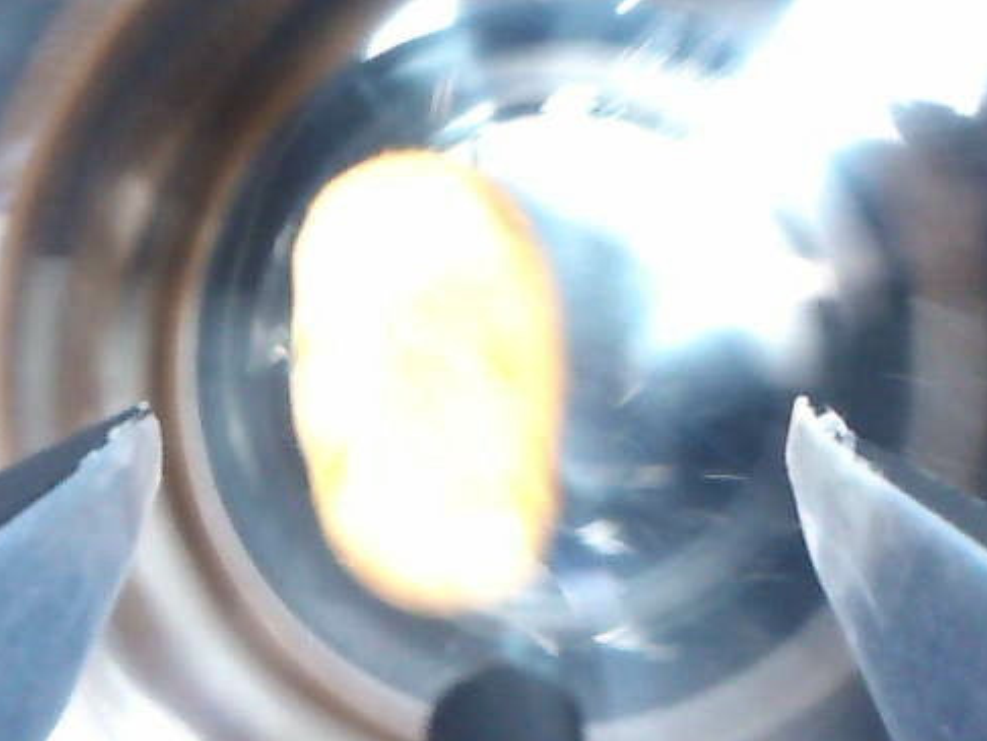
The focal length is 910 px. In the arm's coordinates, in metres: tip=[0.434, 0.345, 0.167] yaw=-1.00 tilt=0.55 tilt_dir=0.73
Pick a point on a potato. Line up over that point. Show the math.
Potato: pixel (427, 380)
Spot straight below the gripper: (521, 458)
Gap right in the picture ~ -0.018 m
Gap up in the picture ~ 0.015 m
Picture right, in the arm's axes = (cos(yaw), sin(yaw)) = (cos(-1.00), sin(-1.00)) = (0.540, -0.841)
Picture up, in the arm's axes = (-sin(yaw), cos(yaw)) = (0.841, 0.540)
Move = gap right * picture right + gap up * picture up = -0.018 * (0.540, -0.841) + 0.015 * (0.841, 0.540) = (0.003, 0.023) m
Goal = tip + move = (0.434, 0.345) + (0.003, 0.023) = (0.437, 0.368) m
Length of the move = sqrt(0.003**2 + 0.023**2) = 0.023 m
Lined up already (within 0.02 m)? 0.023 >= 0.02, so no
